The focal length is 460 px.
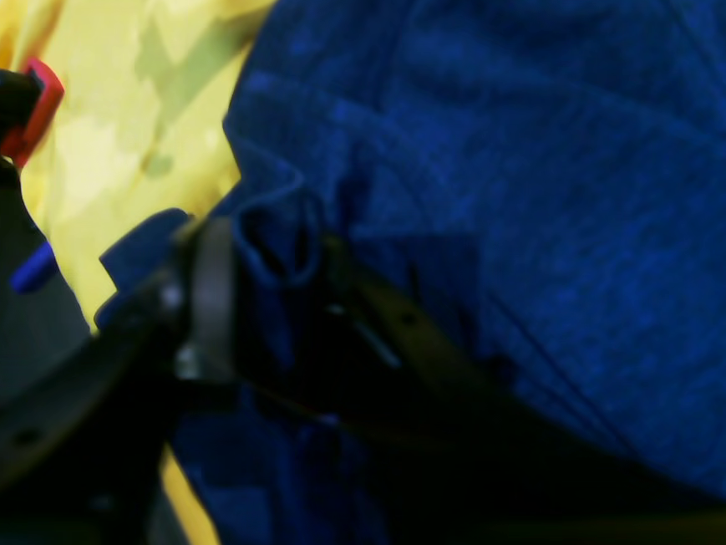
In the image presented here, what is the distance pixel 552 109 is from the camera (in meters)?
0.116

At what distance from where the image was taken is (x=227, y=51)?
15.1cm

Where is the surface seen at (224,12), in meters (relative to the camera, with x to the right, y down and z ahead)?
(-0.047, -0.087, 0.149)

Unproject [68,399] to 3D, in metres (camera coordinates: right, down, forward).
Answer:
(-0.041, 0.017, 0.058)

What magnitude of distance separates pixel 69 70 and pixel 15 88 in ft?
0.076

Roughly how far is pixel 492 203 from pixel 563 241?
0.060ft

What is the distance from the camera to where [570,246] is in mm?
115

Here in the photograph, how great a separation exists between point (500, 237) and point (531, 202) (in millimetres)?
13

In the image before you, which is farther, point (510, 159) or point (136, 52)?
point (136, 52)

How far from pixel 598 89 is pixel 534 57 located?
17 mm

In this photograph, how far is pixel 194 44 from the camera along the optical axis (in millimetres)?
155

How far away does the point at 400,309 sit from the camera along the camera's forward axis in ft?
0.287

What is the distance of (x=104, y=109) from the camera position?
6.87 inches

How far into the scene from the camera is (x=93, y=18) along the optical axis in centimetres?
17.6

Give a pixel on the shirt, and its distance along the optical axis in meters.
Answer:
[595,183], 0.114 meters

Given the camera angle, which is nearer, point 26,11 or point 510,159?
point 510,159

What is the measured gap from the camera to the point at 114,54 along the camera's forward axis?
0.172m
